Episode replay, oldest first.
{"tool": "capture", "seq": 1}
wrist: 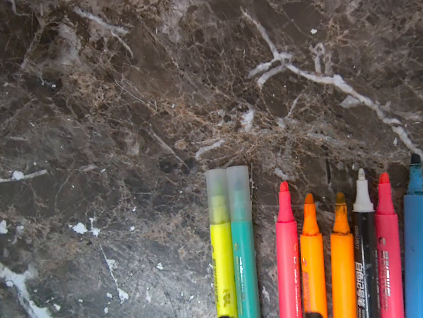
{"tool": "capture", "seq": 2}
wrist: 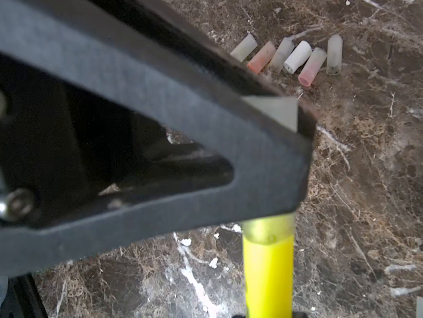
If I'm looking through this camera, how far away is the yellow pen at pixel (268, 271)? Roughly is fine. 7 cm
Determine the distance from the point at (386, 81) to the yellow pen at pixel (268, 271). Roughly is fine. 25 cm
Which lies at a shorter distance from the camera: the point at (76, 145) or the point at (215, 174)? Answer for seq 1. The point at (215, 174)
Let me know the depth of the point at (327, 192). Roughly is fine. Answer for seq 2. 24 cm
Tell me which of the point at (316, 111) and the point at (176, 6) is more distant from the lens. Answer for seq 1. The point at (176, 6)
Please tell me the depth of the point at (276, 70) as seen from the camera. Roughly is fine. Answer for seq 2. 30 cm
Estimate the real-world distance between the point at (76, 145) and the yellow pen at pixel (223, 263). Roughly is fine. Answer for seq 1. 14 cm
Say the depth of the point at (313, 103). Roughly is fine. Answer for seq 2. 27 cm
